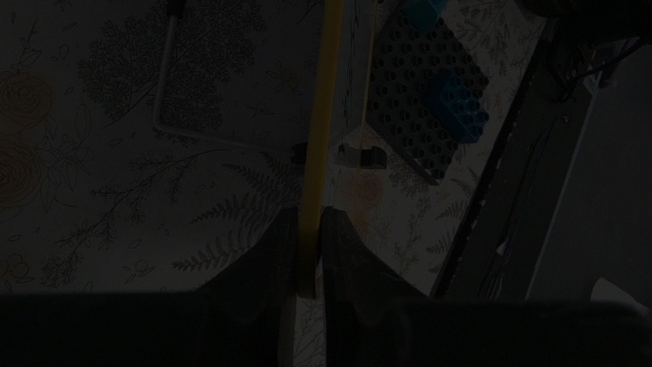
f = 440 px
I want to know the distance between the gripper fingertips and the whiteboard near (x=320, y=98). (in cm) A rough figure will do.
Approximately 4 cm
